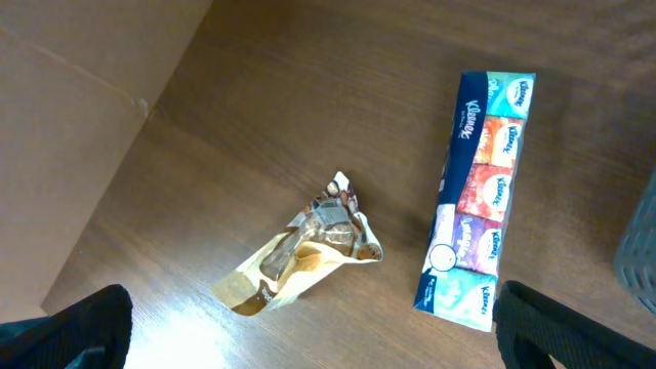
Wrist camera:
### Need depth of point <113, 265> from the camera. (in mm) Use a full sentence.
From the lens, point <113, 265> is about 532 mm away.

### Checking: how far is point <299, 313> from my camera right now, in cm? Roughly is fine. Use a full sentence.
From the lens, point <299, 313> is about 43 cm away.

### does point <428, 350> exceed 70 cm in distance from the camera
no

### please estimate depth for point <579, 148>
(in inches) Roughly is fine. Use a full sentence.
The camera sees point <579, 148> at a depth of 14 in.

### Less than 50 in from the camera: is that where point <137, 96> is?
yes

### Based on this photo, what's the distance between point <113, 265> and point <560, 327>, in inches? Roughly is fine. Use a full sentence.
The vector from point <113, 265> to point <560, 327> has a length of 24 in.

